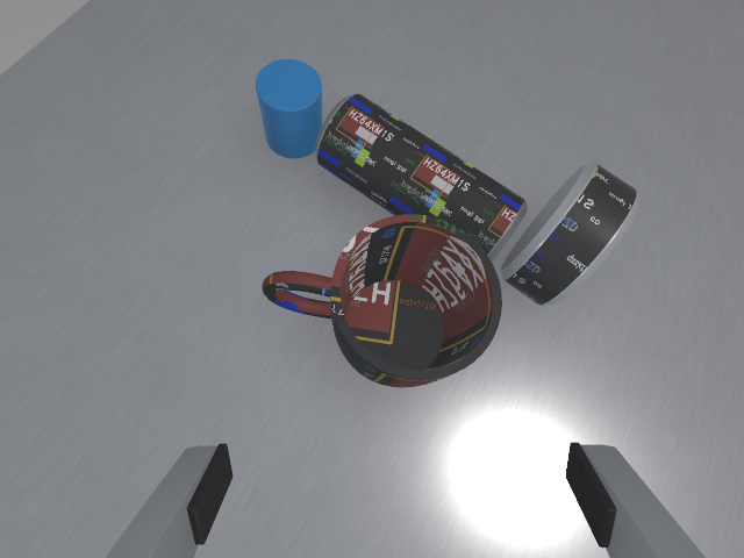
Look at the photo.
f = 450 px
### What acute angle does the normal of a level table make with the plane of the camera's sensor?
~70 degrees

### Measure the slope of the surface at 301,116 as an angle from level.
~90 degrees

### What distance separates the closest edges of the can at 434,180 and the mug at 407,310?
~17mm

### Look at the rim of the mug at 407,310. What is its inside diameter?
~74mm

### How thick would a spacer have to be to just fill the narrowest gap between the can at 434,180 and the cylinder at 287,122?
~11mm

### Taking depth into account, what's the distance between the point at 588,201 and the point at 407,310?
~121mm

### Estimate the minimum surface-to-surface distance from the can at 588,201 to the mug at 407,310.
~27mm

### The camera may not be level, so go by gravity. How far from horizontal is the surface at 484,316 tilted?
~90 degrees

